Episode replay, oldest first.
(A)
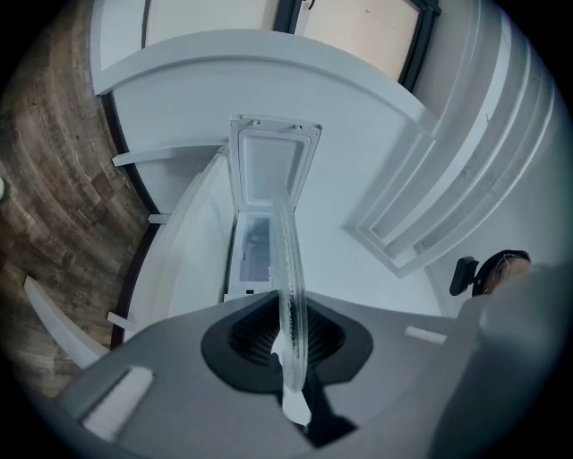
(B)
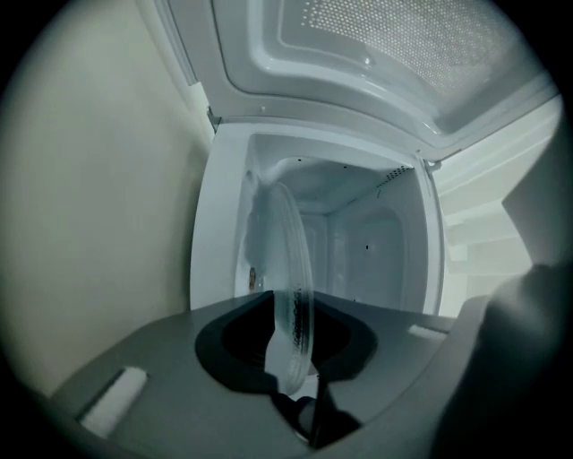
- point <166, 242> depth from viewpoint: 7.4 cm
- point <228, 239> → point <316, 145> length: 10.3 cm
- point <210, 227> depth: 7.8 cm
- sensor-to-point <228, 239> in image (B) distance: 7.9 cm
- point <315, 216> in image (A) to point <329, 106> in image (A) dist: 67.9 cm
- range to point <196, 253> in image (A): 20.8 cm
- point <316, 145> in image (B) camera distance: 10.5 cm
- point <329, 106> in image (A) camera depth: 43.8 cm
